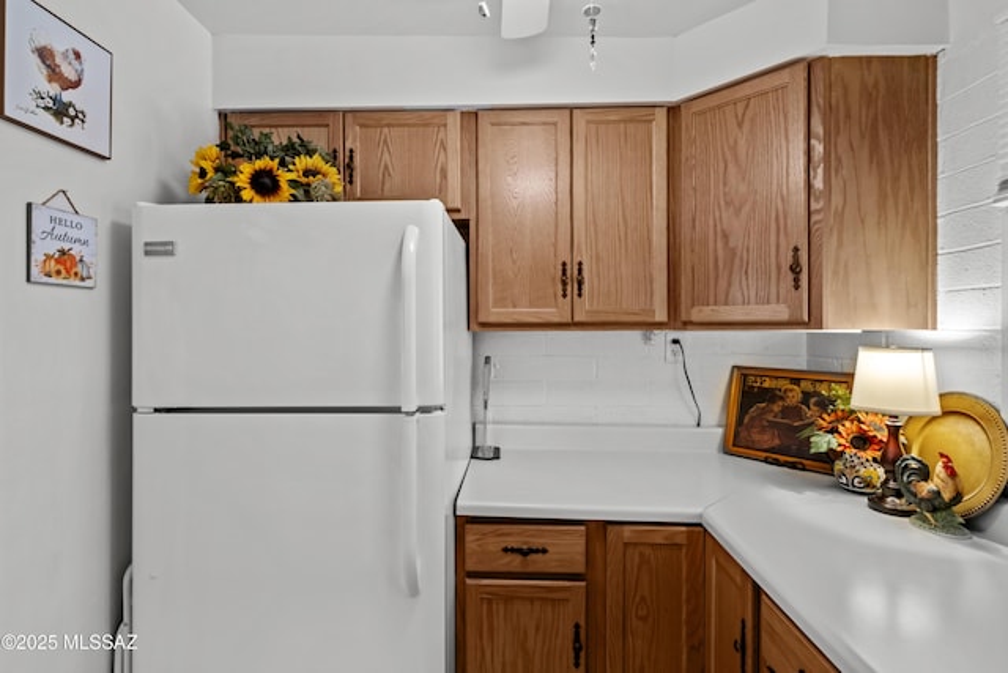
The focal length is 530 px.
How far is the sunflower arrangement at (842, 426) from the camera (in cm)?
160.9
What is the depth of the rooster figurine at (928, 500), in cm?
132.7
